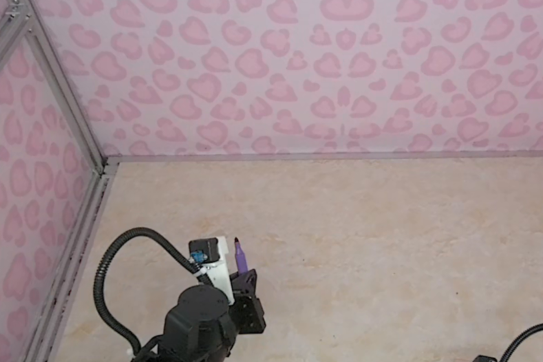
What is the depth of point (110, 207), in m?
1.15
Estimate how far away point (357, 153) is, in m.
1.26
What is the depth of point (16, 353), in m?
0.96
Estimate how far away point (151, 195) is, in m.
1.18
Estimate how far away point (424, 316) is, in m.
0.97
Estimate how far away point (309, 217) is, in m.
1.12
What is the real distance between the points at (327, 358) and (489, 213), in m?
0.49
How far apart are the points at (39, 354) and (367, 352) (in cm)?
60.8
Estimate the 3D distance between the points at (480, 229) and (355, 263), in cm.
28.2
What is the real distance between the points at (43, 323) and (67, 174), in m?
0.33
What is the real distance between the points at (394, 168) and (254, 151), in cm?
34.0
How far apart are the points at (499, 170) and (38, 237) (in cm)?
101.9
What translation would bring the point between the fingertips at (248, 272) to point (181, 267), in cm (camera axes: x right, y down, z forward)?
-6.4, -2.7, -14.5
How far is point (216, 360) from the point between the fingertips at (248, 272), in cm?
18.3
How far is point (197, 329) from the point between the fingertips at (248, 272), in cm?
22.6
